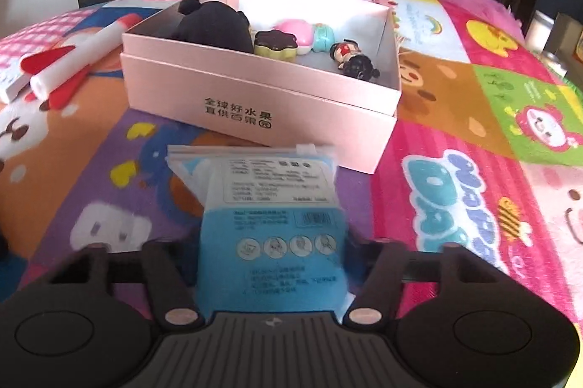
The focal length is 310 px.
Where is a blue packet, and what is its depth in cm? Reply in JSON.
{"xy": [272, 239], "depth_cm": 10.4}
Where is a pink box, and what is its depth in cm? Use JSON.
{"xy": [263, 100], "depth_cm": 19.3}
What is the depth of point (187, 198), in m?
0.183
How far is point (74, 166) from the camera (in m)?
0.191
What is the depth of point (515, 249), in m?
0.181
